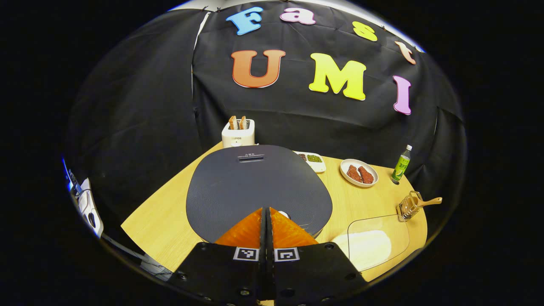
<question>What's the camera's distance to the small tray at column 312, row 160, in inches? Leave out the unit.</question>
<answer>24.2</answer>
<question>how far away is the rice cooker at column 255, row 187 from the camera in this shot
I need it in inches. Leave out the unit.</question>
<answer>7.2</answer>
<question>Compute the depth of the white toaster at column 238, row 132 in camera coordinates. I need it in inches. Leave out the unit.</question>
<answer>18.7</answer>
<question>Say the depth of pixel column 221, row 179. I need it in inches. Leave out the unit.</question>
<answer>7.5</answer>
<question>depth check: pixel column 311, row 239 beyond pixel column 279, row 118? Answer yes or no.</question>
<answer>No</answer>
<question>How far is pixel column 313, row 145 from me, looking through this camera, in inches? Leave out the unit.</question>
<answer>32.5</answer>
